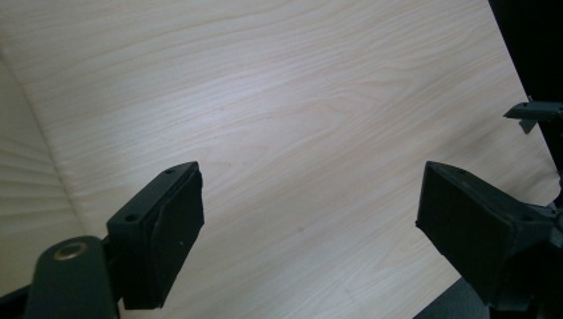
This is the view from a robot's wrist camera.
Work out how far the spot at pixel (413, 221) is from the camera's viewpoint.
That's 32.8 centimetres.
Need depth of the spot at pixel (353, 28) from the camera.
32.4 centimetres or so.
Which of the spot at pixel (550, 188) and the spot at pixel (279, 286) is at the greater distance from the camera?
The spot at pixel (550, 188), I'd say.
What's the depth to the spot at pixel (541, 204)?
Roughly 40.2 centimetres.
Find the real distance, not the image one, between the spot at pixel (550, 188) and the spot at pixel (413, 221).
25.1 centimetres or so.
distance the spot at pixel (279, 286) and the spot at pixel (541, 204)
My estimate is 39.3 centimetres.
